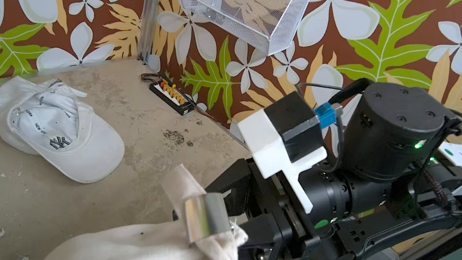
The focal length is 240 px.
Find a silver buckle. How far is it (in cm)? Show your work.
Pixel: (204, 217)
Endpoints: (185, 221), (226, 211)
Size in the image = √((226 - 185)² + (221 - 211)²) = 42 px
Real size ≈ 1.7 cm
Depth = focal length · real size / size in the image = 240 · 1.7 / 42 = 9.7 cm
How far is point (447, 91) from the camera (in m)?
0.494
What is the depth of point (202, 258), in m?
0.100
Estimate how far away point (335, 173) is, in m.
0.233
